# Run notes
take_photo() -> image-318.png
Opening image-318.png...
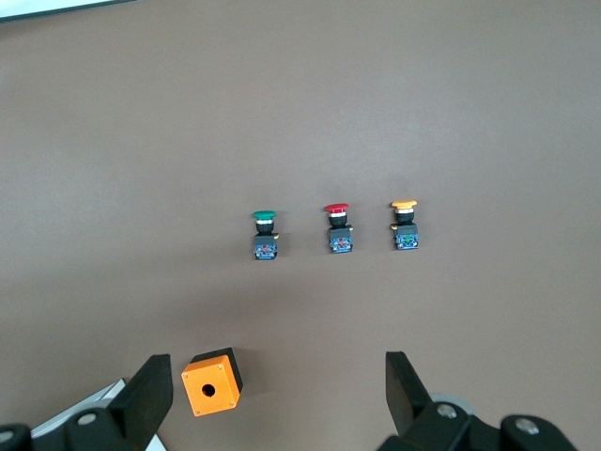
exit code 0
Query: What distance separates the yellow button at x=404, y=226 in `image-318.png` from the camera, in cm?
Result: about 58.0cm
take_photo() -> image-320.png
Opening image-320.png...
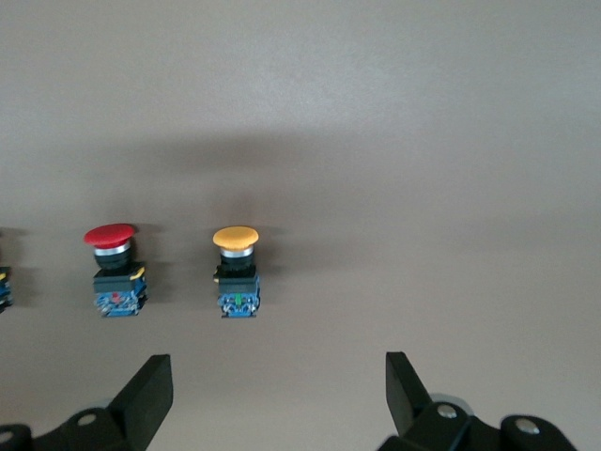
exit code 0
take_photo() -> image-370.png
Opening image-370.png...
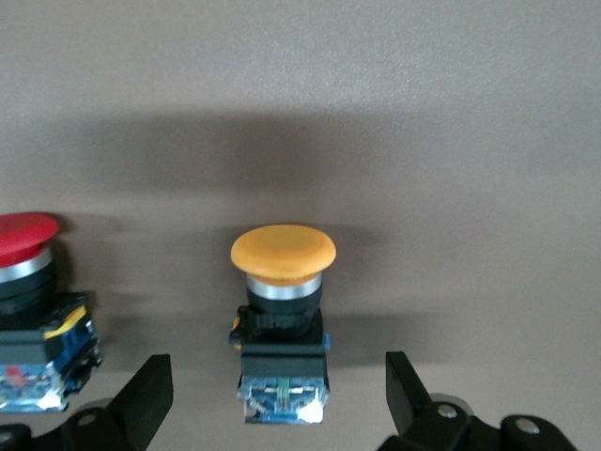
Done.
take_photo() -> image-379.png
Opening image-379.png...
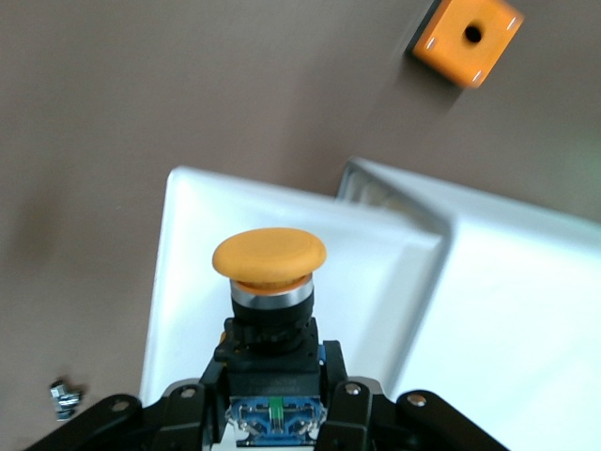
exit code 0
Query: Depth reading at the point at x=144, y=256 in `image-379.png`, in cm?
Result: about 49.7cm
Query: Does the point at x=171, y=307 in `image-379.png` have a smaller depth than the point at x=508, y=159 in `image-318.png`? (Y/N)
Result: Y
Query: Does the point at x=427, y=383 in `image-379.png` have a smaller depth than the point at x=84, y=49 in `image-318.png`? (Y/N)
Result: Y
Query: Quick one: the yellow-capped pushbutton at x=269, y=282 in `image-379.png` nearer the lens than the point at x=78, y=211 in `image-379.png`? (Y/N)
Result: Y
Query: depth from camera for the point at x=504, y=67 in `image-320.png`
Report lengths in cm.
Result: about 30.8cm
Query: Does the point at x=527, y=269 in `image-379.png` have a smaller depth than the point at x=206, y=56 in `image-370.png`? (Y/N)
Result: N
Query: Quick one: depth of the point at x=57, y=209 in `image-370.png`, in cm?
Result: about 15.1cm
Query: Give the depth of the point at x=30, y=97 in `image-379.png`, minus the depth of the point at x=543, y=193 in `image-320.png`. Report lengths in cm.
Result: 7.3cm
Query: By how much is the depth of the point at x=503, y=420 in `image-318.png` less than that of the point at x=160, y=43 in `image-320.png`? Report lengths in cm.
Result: 18.7cm
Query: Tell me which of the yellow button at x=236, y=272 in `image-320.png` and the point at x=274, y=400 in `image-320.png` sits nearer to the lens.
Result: the yellow button at x=236, y=272 in `image-320.png`
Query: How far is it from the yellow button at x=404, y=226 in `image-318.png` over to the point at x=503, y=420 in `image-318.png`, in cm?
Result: about 49.5cm
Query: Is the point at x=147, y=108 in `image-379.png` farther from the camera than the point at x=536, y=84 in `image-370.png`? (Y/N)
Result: Y
